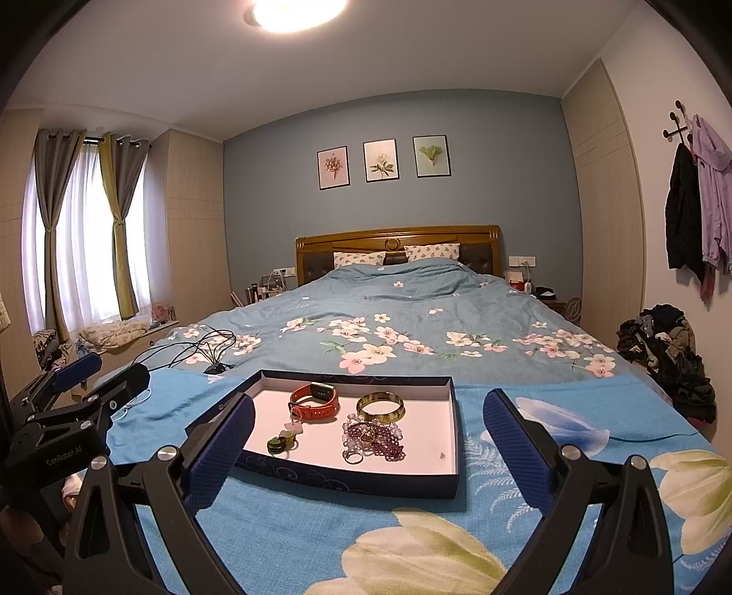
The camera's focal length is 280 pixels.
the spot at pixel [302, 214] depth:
253 centimetres
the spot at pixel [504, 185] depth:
203 centimetres
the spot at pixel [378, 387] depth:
39 centimetres
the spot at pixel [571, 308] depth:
207 centimetres
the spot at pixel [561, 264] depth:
206 centimetres
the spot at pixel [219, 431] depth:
8 centimetres
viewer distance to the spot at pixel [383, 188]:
229 centimetres
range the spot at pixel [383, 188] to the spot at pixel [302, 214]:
81 centimetres
